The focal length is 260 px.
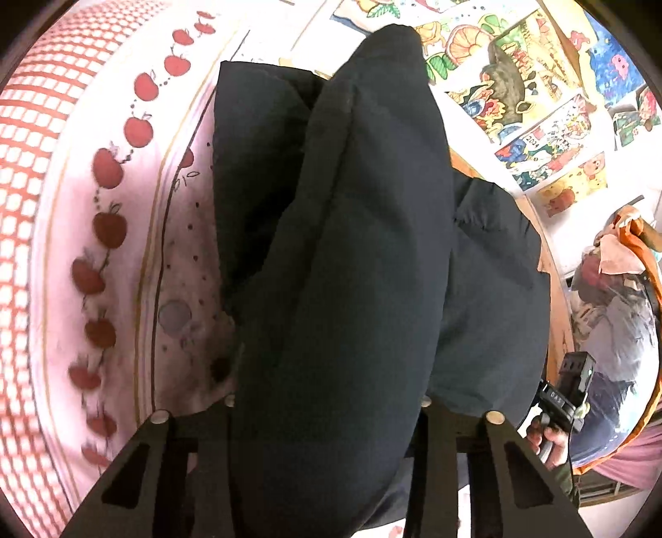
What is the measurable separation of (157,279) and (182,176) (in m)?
0.053

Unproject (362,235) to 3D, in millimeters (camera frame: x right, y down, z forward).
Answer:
(10, -15, 75)

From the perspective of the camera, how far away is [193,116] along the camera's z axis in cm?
9.9

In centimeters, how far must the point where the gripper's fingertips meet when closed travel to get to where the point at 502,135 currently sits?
69.7

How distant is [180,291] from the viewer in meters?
0.110

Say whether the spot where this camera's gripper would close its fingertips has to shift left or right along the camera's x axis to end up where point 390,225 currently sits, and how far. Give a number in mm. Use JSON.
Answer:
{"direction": "right", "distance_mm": 20}

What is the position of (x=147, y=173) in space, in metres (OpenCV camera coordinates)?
(-0.082, -0.052, 0.087)

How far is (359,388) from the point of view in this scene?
2.48 inches

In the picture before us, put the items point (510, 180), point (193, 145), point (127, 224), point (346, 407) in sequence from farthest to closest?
point (510, 180), point (193, 145), point (127, 224), point (346, 407)

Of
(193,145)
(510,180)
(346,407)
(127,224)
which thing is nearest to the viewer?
(346,407)

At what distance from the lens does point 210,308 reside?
0.399 ft

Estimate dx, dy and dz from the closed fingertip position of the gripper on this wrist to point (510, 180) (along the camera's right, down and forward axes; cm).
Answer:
(57.8, -37.1, 46.9)

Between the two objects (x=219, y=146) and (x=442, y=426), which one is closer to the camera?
(x=442, y=426)

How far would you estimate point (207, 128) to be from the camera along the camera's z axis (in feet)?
0.355

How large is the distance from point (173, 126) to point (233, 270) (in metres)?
0.083

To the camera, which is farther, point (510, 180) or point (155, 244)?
point (510, 180)

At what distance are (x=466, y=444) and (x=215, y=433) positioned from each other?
0.082 metres

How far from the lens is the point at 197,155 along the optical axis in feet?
0.353

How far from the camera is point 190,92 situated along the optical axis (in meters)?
0.094

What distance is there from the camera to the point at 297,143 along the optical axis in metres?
0.124

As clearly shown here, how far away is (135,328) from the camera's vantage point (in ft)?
0.298

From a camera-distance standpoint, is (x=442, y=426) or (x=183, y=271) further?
(x=183, y=271)

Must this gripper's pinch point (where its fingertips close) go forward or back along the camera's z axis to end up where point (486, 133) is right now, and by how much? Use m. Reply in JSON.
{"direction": "forward", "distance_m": 0.327}

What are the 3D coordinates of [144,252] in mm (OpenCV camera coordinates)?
(-84, -16, 95)

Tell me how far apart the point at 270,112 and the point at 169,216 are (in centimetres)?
7.8

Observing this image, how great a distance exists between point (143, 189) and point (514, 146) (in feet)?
2.542

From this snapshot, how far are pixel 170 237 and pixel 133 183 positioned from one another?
34mm
